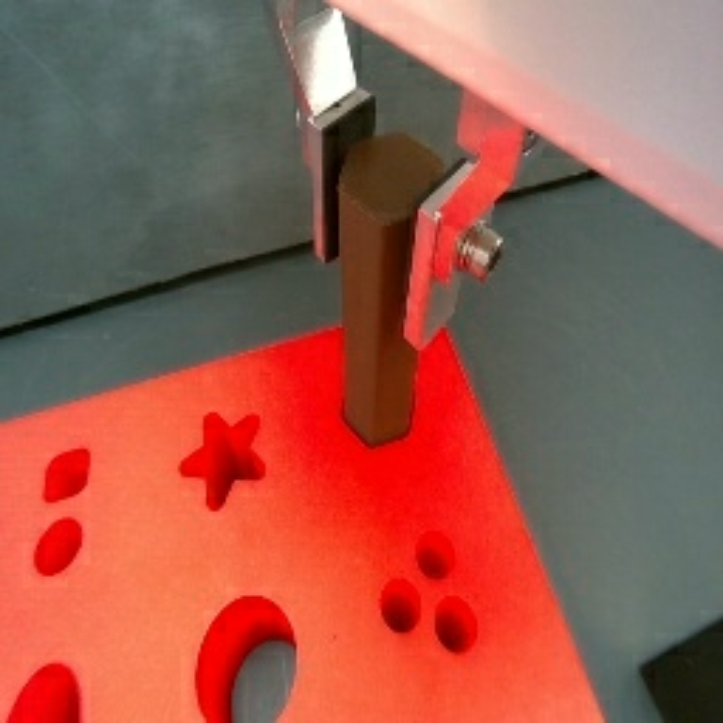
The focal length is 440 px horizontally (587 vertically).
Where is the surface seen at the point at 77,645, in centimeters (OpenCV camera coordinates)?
(-9.9, 7.6, 15.8)

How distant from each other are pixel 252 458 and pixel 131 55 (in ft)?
0.735

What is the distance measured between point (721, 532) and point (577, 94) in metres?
0.240

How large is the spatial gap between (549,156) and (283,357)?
0.852ft

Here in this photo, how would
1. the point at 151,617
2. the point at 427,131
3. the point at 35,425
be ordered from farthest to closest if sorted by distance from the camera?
the point at 427,131, the point at 35,425, the point at 151,617

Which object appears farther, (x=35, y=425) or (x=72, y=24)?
(x=72, y=24)

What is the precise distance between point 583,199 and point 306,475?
0.293 m

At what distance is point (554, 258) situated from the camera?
31.8 cm

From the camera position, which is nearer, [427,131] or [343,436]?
[343,436]

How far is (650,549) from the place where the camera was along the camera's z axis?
218 millimetres

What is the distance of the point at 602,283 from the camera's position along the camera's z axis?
30.5cm

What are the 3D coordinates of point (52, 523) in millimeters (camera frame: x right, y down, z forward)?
(-123, 49, 180)

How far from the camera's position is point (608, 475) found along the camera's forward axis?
0.237 meters

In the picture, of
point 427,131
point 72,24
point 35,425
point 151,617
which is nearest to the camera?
point 151,617

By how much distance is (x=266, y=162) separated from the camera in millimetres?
310

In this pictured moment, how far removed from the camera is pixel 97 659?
0.155 m

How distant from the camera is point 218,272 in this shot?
0.321 metres

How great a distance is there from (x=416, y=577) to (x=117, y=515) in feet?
0.403

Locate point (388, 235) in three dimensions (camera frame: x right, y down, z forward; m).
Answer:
(0.010, -0.027, 0.122)

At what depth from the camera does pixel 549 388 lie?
10.42 inches

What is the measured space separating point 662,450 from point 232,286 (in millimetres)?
277

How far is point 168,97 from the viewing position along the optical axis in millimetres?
292

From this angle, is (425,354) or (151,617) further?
(425,354)
